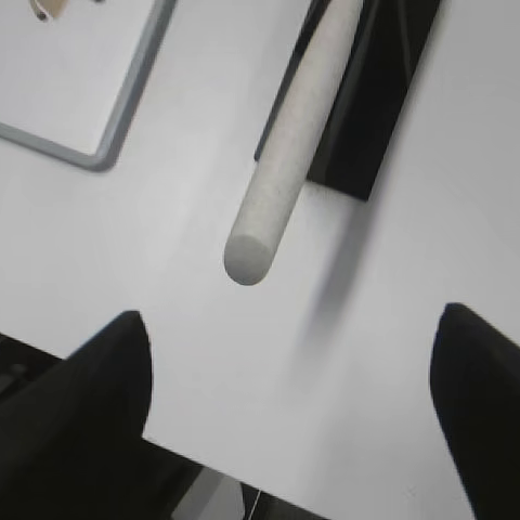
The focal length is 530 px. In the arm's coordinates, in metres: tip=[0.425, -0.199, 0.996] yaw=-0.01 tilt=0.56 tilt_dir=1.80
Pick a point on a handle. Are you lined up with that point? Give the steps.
Handle: pixel (289, 151)
Going straight down, the gripper lands at: (336, 319)
Gap right in the picture: about -0.009 m
Gap up in the picture: about 0.065 m
Picture right, in the arm's axes = (cos(yaw), sin(yaw)) = (cos(-0.01), sin(-0.01)) = (1.000, -0.010)
Picture up, in the arm's axes = (-sin(yaw), cos(yaw)) = (0.010, 1.000)
Move = gap right * picture right + gap up * picture up = -0.009 * (1.000, -0.010) + 0.065 * (0.010, 1.000) = (-0.008, 0.065) m
Target = tip + move = (0.425, -0.199) + (-0.008, 0.065) = (0.417, -0.134) m
Distance to move = sqrt((-0.008)^2 + 0.065^2) = 0.065 m
Lined up (within 0.02 m)? 0.065 >= 0.02, so no
